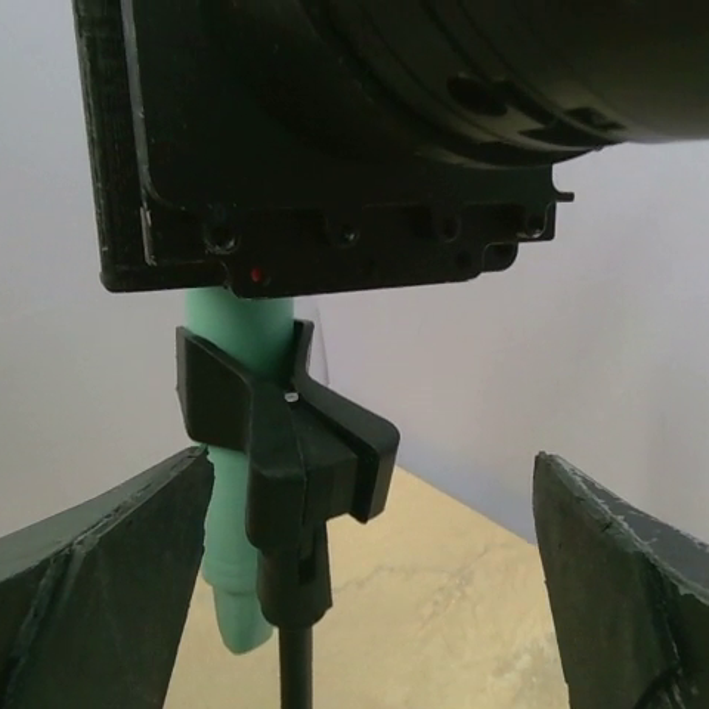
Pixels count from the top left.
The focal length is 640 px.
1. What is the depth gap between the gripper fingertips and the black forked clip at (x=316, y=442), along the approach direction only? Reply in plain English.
To be level with the black forked clip at (x=316, y=442), the gripper must still advance 10 millimeters.
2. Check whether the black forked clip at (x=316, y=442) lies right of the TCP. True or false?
False
